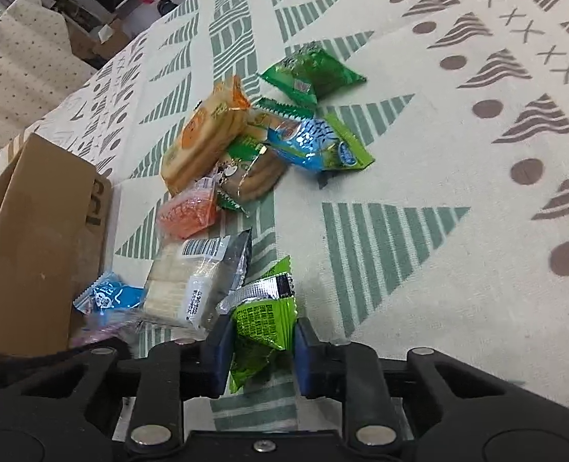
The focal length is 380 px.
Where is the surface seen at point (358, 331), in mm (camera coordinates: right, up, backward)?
(33, -44, -162)

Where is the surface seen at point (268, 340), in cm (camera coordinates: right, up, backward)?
(-0.6, -3.9, -13.2)

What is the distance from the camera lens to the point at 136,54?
0.498 metres

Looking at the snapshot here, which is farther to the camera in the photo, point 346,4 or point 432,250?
point 346,4

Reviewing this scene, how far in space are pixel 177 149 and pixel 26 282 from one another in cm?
14.3

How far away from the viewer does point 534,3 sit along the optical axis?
180 mm

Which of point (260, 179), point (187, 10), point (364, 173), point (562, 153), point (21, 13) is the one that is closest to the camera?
point (562, 153)

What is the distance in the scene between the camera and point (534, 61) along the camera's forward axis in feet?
0.551

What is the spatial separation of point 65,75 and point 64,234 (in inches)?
31.51

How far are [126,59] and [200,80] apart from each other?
0.880 feet

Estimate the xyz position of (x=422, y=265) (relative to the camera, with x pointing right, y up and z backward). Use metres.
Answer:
(0.060, -0.015, -0.160)

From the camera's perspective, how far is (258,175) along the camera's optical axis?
223 mm

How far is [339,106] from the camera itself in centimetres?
23.4

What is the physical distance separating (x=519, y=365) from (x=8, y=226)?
307 mm

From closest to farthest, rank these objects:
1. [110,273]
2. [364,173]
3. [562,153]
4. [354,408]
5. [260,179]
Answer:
[354,408] < [562,153] < [364,173] < [260,179] < [110,273]

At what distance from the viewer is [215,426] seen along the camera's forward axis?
18.0cm

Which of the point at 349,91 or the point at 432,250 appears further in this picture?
the point at 349,91

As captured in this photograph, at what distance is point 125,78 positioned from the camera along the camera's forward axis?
483 mm

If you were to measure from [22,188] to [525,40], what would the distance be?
362 millimetres

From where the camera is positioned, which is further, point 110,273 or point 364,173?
point 110,273

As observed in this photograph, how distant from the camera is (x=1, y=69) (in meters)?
0.675

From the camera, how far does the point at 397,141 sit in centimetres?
19.8
